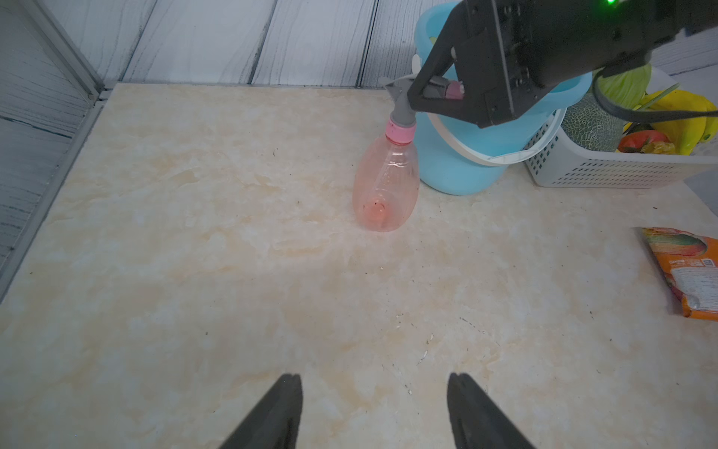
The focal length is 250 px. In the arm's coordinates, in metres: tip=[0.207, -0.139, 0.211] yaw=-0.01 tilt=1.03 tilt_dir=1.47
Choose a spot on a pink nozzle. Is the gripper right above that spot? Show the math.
Pink nozzle: pixel (400, 134)
Spot straight below the gripper: (339, 394)
Error right in the image ≈ 0.038 m
Error up in the image ≈ 0.197 m
Image right, in the arm's axes = (cos(yaw), sin(yaw)) = (cos(-0.01), sin(-0.01)) = (1.000, -0.010)
Image up, in the arm's axes = (-sin(yaw), cos(yaw)) = (0.010, 1.000)
Move = error right · image right + error up · image up = 0.038 · (1.000, -0.010) + 0.197 · (0.010, 1.000) = (0.040, 0.197) m
Target = tip + move = (0.207, -0.139) + (0.040, 0.197) = (0.247, 0.058) m
Distance to move = √(0.040² + 0.197²) = 0.201 m
Lined up (within 0.02 m)? 0.201 ≥ 0.02, so no
